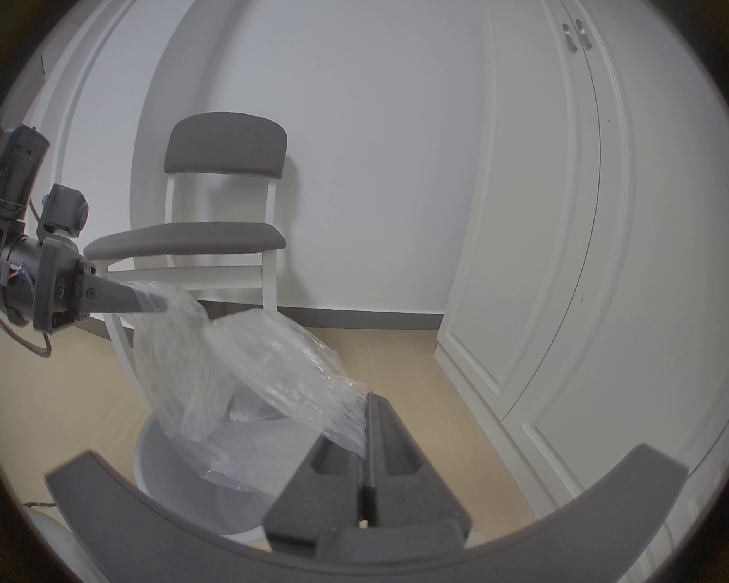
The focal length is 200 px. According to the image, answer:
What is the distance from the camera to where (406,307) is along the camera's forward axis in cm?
92.7

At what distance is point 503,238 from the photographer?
1.478 feet

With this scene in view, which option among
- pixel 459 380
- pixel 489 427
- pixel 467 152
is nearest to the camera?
pixel 489 427

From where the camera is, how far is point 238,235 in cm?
28.1

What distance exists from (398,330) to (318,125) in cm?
93.7

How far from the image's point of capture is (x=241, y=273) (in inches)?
12.17

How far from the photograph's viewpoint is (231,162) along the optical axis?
46.6 centimetres

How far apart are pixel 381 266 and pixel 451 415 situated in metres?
0.606

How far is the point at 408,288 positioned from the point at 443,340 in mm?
290

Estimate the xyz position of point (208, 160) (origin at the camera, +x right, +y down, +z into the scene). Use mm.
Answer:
(-462, -392, 433)

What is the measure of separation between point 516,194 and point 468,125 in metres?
0.546

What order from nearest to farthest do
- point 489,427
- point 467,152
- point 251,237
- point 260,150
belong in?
point 251,237 < point 489,427 < point 260,150 < point 467,152

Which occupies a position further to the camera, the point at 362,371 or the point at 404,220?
the point at 404,220

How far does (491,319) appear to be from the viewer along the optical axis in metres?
0.482

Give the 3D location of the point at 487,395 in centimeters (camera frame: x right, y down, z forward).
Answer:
(33.7, 28.1, 45.4)

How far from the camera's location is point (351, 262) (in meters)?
0.807

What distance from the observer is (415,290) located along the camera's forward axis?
90.2cm

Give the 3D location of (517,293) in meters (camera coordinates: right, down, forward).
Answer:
(0.365, 0.003, 0.404)

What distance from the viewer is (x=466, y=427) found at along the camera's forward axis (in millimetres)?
463

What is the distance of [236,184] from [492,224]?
2.871ft

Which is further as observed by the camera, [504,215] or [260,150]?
[260,150]

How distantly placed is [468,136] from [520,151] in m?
0.445

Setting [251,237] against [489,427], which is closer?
[251,237]
